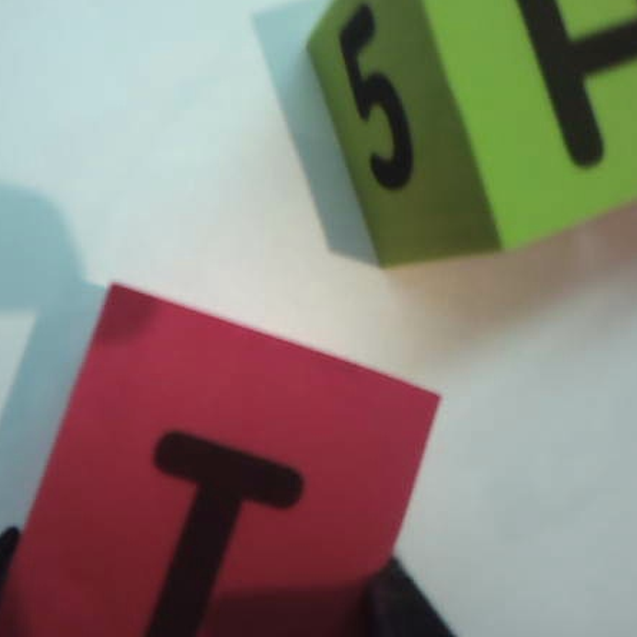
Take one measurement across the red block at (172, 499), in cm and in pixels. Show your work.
True size: about 4.6 cm
Edges: (51, 459), (378, 569)
Size in pixels = sqrt((378 - 51)^2 + (569 - 459)^2) = 345 px
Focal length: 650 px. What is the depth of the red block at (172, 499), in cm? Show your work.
Distance = focal length * true size / size in pixels = 650 * 4.6 / 345 = 8.7 cm
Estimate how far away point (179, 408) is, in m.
0.087
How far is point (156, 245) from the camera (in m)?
0.136
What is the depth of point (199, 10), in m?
0.137
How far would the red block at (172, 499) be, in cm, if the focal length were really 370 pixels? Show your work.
Distance = focal length * true size / size in pixels = 370 * 4.6 / 345 = 4.9 cm
